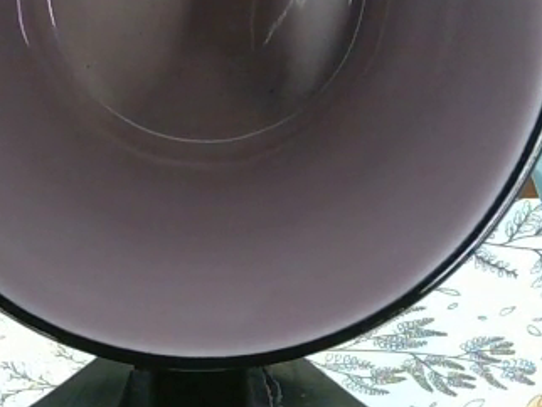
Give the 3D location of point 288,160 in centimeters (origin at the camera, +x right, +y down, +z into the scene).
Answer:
(0.3, -0.9, 13.4)

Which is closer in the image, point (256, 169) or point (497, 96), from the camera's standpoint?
point (497, 96)

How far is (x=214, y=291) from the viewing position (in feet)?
0.34

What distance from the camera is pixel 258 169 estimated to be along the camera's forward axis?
0.14 meters

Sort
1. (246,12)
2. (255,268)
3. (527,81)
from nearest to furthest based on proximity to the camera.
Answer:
(527,81)
(255,268)
(246,12)

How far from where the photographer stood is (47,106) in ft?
0.41

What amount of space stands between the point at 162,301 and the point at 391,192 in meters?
0.04

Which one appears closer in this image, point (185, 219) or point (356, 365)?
point (185, 219)

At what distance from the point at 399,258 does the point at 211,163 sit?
0.06m

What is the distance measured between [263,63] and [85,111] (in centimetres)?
4.3

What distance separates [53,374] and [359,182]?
0.506 feet

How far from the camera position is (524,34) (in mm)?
86

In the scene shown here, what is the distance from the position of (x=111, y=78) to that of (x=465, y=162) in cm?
8.7

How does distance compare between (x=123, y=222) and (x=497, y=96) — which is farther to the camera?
(x=123, y=222)

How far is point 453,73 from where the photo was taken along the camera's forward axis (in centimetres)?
10.2

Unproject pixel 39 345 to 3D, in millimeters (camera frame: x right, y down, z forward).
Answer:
(-79, 49, 217)

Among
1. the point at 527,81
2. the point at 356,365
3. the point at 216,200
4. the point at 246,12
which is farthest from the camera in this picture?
the point at 356,365

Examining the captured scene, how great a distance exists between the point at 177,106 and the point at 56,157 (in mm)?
41

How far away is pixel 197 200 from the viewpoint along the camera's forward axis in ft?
0.42

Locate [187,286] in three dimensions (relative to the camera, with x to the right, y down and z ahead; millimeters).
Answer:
(-13, 13, 104)

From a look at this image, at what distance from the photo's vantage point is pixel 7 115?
0.11m

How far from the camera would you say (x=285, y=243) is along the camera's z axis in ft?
0.36

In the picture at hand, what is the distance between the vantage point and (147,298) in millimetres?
101
